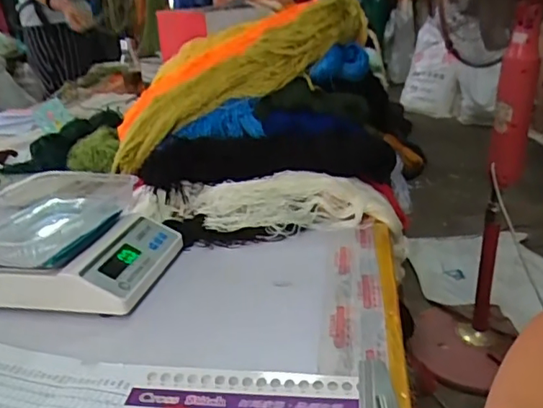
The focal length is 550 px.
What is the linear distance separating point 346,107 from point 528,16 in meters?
0.51

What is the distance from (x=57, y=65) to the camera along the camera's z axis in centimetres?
243.6

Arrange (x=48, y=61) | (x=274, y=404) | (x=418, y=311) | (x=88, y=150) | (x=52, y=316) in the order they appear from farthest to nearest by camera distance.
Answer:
(x=48, y=61) > (x=418, y=311) > (x=88, y=150) > (x=52, y=316) > (x=274, y=404)

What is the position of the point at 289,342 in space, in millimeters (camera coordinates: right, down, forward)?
(25, 189, 742)

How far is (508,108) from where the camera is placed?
130.3 centimetres

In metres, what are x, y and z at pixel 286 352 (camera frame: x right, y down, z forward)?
(0.020, 0.201, 0.737)

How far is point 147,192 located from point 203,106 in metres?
0.19

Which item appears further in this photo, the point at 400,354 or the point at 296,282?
the point at 296,282

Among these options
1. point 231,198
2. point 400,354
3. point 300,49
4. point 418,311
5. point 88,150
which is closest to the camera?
point 400,354

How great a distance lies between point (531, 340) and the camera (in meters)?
0.31

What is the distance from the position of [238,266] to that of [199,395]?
0.31 m

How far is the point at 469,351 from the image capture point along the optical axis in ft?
5.09

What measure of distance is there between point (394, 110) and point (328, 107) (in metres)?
0.20

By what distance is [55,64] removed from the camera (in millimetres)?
2430

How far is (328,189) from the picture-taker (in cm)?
88.4

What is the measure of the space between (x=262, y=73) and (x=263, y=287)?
0.42m

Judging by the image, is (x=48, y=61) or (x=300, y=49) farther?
(x=48, y=61)

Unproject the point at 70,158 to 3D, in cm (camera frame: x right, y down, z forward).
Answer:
(-44.4, -10.0, 120.7)

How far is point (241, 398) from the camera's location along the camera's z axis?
1.658 feet

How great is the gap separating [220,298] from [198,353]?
8.3cm

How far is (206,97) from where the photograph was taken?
106.3cm

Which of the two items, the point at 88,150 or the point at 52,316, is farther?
the point at 88,150

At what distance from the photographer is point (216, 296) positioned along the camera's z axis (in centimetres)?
76.3
